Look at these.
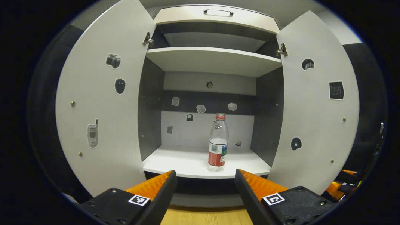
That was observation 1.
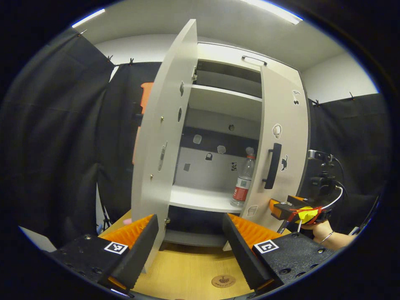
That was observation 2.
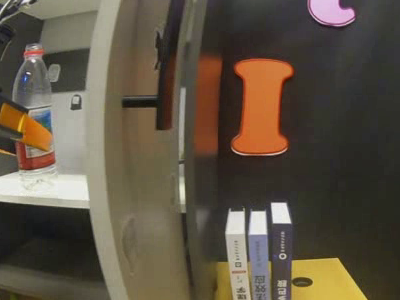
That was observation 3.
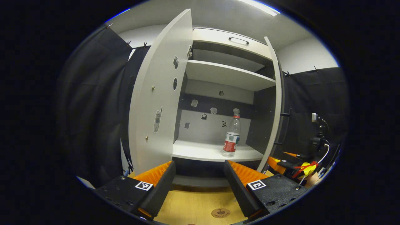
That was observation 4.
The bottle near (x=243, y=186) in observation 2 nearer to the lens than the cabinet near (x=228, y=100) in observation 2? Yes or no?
yes
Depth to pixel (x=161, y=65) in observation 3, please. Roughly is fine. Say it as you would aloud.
twenty-two centimetres
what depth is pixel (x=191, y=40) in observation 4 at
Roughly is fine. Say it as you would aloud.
thirty-three centimetres
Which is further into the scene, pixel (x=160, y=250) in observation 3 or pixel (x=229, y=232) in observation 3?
pixel (x=229, y=232) in observation 3
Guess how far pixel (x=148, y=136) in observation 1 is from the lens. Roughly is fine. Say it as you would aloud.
forty-four centimetres
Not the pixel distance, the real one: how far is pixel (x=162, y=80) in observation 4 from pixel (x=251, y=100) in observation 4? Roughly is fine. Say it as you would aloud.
sixty-five centimetres
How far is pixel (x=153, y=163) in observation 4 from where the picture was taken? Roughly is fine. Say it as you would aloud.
seventeen centimetres
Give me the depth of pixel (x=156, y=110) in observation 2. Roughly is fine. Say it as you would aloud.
fifteen centimetres
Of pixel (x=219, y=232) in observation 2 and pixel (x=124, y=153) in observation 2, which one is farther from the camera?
pixel (x=124, y=153) in observation 2
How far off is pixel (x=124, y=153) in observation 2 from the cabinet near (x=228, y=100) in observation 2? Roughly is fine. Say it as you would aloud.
seventy-four centimetres
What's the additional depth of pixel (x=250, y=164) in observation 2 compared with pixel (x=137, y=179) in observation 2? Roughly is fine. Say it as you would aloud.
twenty-nine centimetres
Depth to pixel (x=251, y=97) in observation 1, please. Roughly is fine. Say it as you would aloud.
fifty-eight centimetres
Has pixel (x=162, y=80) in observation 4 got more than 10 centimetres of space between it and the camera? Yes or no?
yes
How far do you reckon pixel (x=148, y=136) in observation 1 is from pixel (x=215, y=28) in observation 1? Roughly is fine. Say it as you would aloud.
fifty-six centimetres
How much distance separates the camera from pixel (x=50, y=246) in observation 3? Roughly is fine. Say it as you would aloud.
seventy-eight centimetres
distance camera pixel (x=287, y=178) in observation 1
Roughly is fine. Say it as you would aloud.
twenty-two centimetres
